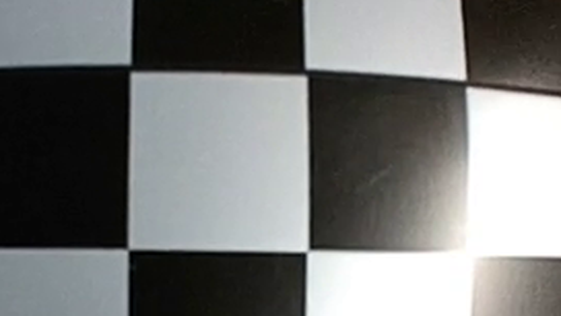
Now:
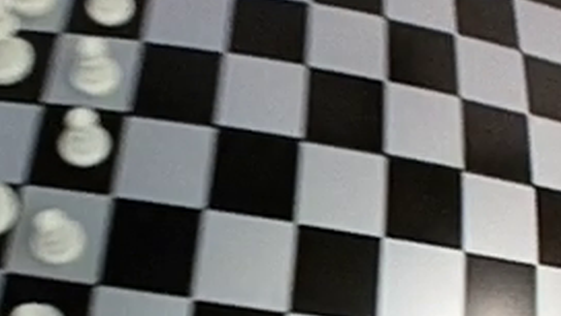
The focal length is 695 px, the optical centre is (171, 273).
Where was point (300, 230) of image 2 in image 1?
[138, 262]
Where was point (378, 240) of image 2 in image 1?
[297, 258]
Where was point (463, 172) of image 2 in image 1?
[464, 88]
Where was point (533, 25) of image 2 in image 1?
out of view
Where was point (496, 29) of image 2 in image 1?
out of view
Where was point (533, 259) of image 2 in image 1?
out of view
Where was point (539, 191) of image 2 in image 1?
out of view
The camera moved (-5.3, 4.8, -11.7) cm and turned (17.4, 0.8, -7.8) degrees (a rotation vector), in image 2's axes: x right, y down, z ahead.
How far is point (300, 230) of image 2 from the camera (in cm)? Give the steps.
In image 1: (138, 262)
Lens distortion: small
Without the rotation = (138, 262) rotated by (-17.4, -0.8, 7.8) degrees = (114, 473)
Disparity in y = 473 − 230 = 243 px
Pixels from centre = 473 − 273 = 200 px
Depth = (focal length × move down − pixels from centre × move ahead) ÷ disparity = (695 × 4.8 − 200 × (-11.7)) ÷ 243 = (3336 − (-2340)) ÷ 243 = 5676 ÷ 243 = 23.4 cm
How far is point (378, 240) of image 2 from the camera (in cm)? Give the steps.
In image 1: (297, 258)
Lens distortion: too large to triangulate
Estimated depth ≈ 23.3 cm
